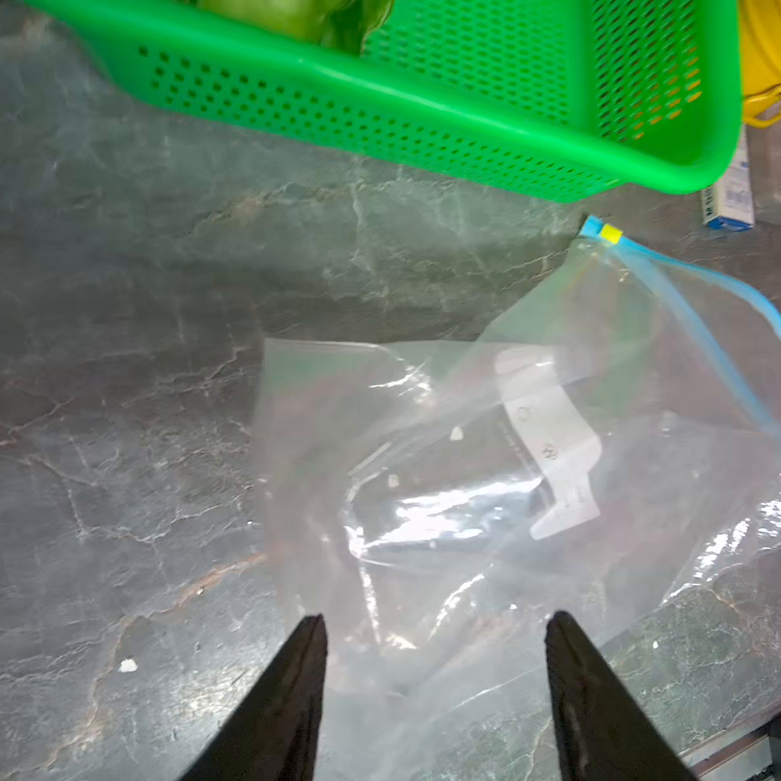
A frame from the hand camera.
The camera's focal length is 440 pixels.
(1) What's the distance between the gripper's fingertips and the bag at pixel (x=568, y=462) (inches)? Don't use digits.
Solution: Nine inches.
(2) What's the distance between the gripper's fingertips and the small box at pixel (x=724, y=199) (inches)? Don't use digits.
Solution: Seventeen inches.
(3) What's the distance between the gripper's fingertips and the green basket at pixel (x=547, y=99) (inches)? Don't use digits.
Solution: Fourteen inches.
